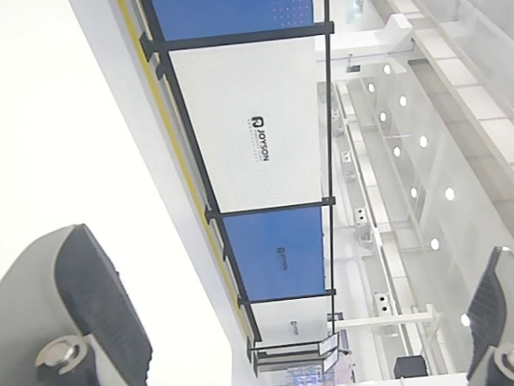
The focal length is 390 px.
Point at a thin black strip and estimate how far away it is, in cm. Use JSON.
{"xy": [315, 29], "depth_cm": 202.5}
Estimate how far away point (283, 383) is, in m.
4.645
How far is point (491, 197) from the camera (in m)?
4.688
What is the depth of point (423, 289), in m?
6.083
